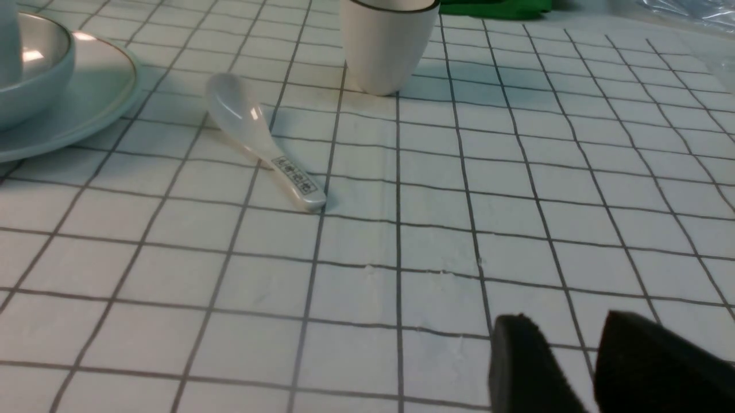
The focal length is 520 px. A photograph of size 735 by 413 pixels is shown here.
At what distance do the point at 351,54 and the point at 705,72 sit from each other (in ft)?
1.30

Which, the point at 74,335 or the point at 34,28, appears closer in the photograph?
the point at 74,335

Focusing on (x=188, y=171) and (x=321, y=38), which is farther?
(x=321, y=38)

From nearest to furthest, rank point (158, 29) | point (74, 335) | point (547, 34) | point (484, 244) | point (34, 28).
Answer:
point (74, 335) < point (484, 244) < point (34, 28) < point (158, 29) < point (547, 34)

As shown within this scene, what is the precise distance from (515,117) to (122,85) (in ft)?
1.02

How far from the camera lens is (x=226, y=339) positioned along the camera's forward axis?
25.2 cm

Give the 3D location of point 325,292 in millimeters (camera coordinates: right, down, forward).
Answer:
(-29, 41, 280)

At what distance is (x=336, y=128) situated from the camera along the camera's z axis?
0.40 meters

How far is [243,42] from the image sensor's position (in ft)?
1.60

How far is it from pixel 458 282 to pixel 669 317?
120 mm

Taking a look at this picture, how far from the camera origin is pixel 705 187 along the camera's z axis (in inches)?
15.64

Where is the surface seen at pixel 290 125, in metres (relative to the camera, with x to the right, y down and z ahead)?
(-0.067, -0.069, 0.395)

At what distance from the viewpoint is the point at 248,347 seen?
250 millimetres

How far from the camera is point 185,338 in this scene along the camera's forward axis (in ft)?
0.82

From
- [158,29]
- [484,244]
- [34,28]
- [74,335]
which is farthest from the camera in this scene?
[158,29]

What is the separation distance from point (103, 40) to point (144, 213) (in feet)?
0.64

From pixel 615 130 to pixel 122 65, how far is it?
0.40m

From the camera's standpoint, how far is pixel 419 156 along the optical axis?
38.5 cm

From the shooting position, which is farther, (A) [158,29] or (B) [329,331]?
(A) [158,29]

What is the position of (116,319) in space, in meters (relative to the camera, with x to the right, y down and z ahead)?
(-0.127, 0.050, 0.253)

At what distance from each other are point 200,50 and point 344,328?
1.051 feet

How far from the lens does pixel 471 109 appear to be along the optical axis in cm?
44.5

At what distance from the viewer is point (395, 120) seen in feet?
1.37
